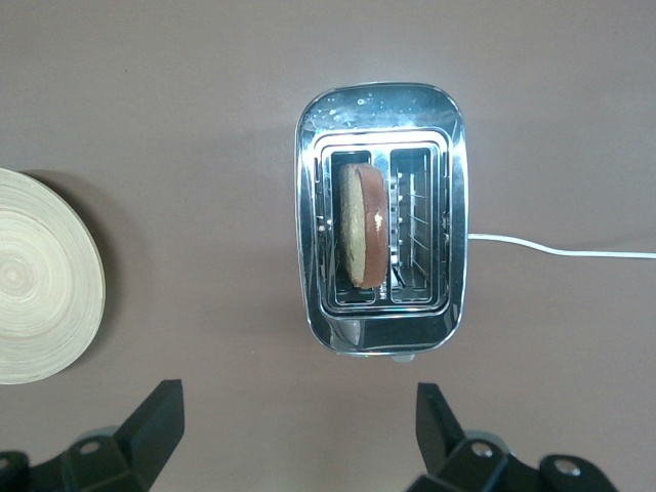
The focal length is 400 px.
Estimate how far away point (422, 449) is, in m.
0.14
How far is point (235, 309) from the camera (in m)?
0.57
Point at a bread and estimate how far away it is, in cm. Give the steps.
Position in the image: (363, 197)
Edge pixels: (362, 165), (366, 287)
Span in pixels = √((366 - 362)² + (287 - 165)²) = 122 px
Real span ≈ 10.0 cm
Distance from the camera = focal length · real span / span in pixels = 400 · 10.0 / 122 = 32.8 cm
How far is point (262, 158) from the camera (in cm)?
53.3
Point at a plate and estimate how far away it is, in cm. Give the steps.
Position in the image: (51, 265)
Edge pixels: (52, 192), (52, 374)
Span in pixels = 374 - 192 = 182 px
Real span ≈ 25.6 cm
Distance from the camera = focal length · real span / span in pixels = 400 · 25.6 / 182 = 56.3 cm
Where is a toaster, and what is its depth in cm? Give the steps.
Position in the image: (400, 128)
Edge pixels: (381, 83), (381, 355)
Span in pixels = 355 - 83 = 272 px
Real span ≈ 24.6 cm
Distance from the camera = focal length · real span / span in pixels = 400 · 24.6 / 272 = 36.2 cm
